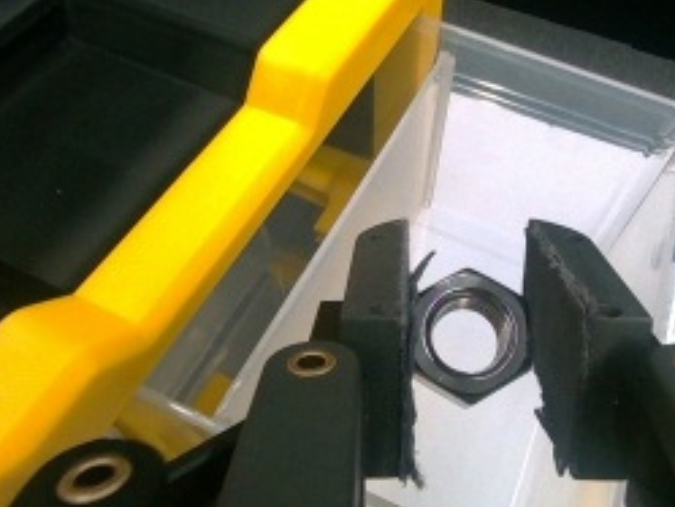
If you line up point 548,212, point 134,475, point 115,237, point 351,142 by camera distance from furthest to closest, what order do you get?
1. point 351,142
2. point 548,212
3. point 115,237
4. point 134,475

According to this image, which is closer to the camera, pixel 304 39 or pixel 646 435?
pixel 646 435

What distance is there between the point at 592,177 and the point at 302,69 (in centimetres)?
9.7

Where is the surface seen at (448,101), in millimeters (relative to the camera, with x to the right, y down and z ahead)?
(33, -45, 172)

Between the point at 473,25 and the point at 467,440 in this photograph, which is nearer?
the point at 467,440

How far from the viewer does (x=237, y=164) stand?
0.378 feet

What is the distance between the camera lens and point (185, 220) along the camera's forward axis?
4.28 inches

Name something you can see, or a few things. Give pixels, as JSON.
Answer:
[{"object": "hex nut", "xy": [467, 337]}]

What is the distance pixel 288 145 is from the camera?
11.9 centimetres

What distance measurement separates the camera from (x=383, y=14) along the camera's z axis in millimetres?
131

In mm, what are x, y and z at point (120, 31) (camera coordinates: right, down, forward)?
(-46, -48, 132)

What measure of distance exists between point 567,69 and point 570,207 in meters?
0.053

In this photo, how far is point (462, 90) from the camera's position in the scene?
167 mm

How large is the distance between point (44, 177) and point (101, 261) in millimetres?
24

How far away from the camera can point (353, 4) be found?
5.07 inches

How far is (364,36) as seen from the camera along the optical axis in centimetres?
12.6

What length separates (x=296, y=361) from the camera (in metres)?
0.072
